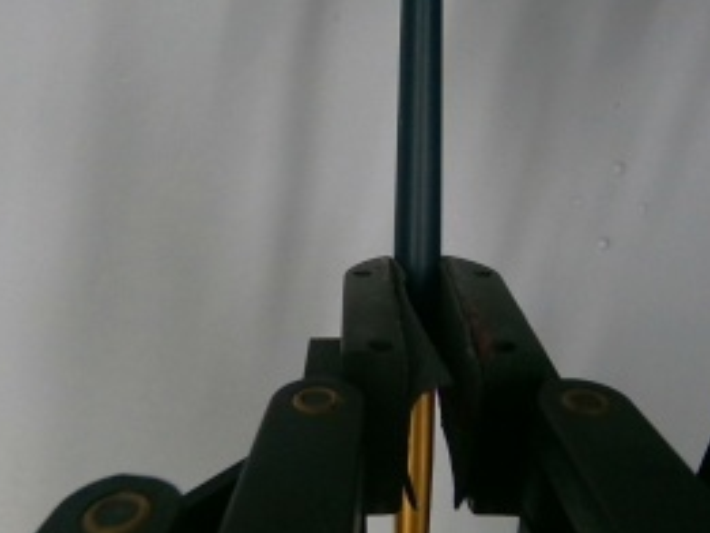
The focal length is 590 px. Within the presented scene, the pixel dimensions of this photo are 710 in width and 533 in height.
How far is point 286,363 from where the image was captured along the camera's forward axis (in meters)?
0.191

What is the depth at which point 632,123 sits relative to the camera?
0.171 metres

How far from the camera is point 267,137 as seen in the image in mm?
175

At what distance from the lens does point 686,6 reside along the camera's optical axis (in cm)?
16.4

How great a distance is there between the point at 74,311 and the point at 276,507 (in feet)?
0.513

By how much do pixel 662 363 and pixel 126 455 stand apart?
0.593ft

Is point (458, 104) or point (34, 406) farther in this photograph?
point (34, 406)

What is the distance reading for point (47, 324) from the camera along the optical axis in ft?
0.624

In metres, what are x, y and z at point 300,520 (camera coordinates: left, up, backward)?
(0.005, -0.024, -0.054)

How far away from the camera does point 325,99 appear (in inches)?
6.77

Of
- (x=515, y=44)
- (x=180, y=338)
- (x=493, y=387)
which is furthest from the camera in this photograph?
(x=180, y=338)

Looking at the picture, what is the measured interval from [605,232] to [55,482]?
201 mm

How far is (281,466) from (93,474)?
0.171 meters

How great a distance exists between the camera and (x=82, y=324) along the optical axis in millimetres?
190

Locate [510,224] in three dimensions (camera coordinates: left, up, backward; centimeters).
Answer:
(-4.7, 1.3, -17.9)

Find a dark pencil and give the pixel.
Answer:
(420, 118)

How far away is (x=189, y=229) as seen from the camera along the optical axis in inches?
7.16

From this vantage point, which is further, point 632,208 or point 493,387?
point 632,208
